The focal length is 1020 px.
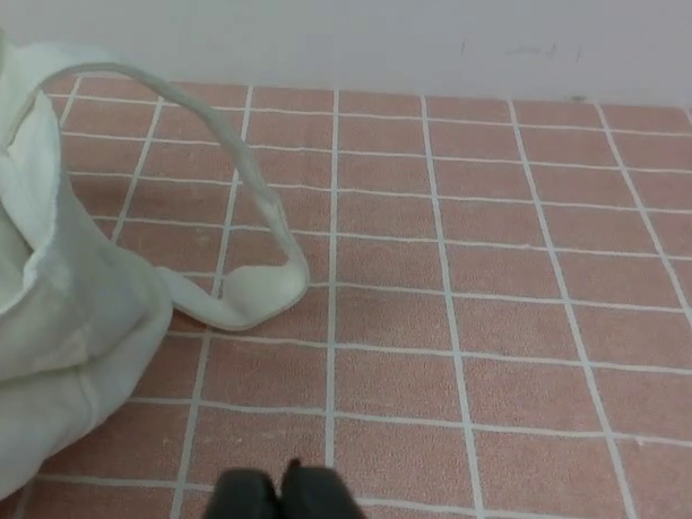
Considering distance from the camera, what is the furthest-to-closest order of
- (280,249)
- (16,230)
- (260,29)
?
(260,29) > (280,249) > (16,230)

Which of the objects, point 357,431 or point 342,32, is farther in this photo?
point 342,32

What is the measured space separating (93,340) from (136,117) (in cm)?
26.8

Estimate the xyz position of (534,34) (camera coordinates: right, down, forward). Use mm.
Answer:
(98, -118, 557)

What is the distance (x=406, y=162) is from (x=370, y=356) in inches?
6.00

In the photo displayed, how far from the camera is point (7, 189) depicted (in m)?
0.283

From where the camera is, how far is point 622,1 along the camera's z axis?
21.53 inches

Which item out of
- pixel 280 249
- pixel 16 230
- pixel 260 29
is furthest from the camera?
pixel 260 29

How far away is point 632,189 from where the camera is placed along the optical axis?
0.512 metres

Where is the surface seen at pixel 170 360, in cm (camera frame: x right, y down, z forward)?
(-6.5, 3.7, 37.5)

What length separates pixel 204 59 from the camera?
1.827ft

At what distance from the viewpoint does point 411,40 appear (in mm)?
556

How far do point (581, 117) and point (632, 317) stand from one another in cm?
17.3

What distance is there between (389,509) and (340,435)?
3.5 cm

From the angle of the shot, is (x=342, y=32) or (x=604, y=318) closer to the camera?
(x=604, y=318)

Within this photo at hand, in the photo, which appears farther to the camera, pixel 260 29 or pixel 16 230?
pixel 260 29

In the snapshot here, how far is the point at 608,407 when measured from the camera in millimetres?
380

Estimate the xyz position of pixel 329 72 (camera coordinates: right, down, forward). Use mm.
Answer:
(-9, -102, 565)

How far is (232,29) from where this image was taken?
21.54 inches

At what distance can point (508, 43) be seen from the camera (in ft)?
1.834

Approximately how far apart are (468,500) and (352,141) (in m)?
0.238

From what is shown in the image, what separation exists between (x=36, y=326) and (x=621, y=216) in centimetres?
31.3

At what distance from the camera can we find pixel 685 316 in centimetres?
43.0
